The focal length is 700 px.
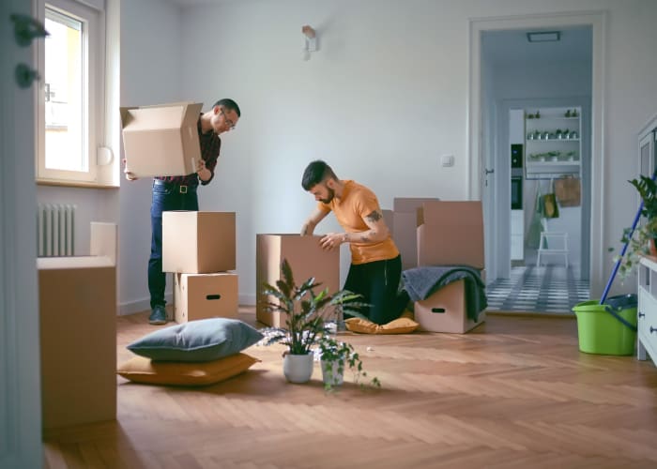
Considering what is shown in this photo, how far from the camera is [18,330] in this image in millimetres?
1507

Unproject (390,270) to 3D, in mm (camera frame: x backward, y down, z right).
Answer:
(-4148, 214, 370)

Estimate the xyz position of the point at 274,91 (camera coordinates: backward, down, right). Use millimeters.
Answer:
(-5238, -1073, -404)

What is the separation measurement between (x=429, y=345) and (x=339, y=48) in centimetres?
246

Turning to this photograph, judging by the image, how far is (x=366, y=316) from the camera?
4.11 meters

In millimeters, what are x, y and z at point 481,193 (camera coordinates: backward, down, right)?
(-4906, -287, 1071)

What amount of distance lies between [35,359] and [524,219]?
928 cm

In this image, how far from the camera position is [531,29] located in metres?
4.73

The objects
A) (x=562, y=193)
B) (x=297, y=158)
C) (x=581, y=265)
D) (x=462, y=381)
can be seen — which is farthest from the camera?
(x=562, y=193)

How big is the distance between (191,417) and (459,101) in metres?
3.29

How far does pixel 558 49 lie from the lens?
692 centimetres

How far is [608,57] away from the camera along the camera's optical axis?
4.59 meters

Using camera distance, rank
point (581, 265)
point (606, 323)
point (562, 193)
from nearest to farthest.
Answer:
point (606, 323), point (581, 265), point (562, 193)

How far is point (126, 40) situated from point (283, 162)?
4.55ft

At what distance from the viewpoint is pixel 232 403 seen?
2.43 meters

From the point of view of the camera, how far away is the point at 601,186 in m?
4.62

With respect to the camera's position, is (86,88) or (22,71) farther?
(86,88)

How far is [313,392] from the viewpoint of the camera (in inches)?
102

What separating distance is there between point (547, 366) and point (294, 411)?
1305 millimetres

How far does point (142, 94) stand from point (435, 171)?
2109 millimetres

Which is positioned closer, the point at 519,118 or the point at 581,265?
the point at 581,265

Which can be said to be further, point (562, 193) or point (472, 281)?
point (562, 193)

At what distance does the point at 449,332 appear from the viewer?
13.2 ft
